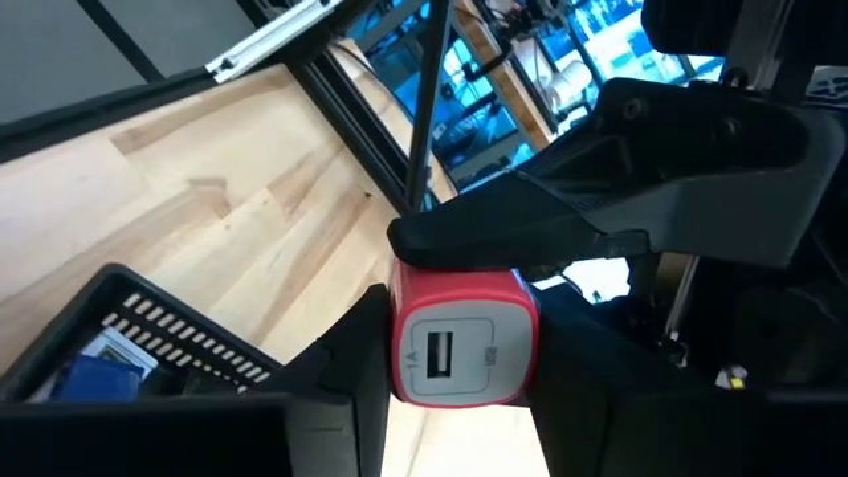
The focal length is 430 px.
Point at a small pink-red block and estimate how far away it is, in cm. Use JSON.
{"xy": [463, 347], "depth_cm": 8.6}
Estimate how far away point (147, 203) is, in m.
0.301
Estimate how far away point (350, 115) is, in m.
0.524
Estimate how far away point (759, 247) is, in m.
0.084
